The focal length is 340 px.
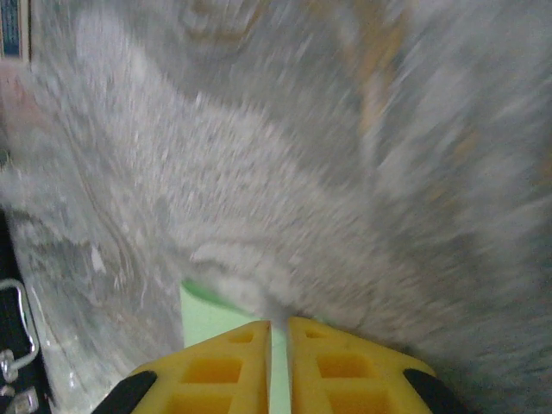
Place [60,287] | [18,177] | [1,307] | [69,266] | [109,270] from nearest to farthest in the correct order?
1. [109,270]
2. [69,266]
3. [60,287]
4. [18,177]
5. [1,307]

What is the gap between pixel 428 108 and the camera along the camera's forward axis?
0.060 metres

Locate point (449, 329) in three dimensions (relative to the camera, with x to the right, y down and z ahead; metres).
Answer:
(0.034, 0.024, 0.065)

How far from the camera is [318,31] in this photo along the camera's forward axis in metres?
0.073

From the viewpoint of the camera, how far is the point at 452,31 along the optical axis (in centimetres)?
5.6

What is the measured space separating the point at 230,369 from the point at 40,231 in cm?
30.1

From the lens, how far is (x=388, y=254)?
2.81 inches

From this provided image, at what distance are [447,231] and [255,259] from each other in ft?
0.183

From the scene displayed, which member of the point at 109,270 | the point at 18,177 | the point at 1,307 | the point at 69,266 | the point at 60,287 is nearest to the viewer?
the point at 109,270

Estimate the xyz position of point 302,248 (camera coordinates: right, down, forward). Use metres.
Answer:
(0.007, 0.011, 0.088)

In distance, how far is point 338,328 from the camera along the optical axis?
85mm

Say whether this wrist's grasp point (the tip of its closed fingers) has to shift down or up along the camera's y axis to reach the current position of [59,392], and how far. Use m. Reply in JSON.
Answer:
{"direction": "down", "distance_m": 0.176}

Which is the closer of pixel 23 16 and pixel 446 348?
pixel 446 348

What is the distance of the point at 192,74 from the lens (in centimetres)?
10.5

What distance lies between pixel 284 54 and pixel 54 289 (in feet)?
1.039

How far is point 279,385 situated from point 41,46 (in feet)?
0.748

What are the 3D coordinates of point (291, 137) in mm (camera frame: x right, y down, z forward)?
(4, -17, 83)

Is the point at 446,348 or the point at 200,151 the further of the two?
the point at 200,151

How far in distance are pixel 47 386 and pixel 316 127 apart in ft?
1.703

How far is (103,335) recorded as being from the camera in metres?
0.223

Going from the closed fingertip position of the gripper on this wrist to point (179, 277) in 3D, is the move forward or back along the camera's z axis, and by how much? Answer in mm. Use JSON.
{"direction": "forward", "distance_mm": 43}

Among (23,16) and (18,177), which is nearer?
(23,16)

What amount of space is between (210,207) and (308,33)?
0.201 feet

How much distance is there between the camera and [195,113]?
0.108 m

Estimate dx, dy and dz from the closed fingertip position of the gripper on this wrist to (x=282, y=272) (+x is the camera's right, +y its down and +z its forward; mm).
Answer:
(0, -17, 1)

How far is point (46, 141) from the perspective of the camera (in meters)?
0.230

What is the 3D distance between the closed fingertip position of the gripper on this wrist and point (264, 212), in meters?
0.034
